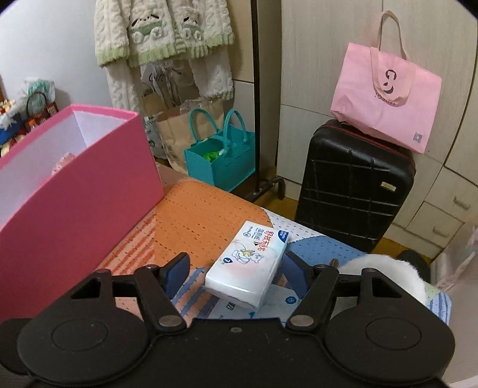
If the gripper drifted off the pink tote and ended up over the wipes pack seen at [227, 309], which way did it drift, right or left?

Left.

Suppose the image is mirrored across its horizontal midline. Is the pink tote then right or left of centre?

Right.

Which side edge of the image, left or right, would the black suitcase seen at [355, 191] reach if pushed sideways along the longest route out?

Left.

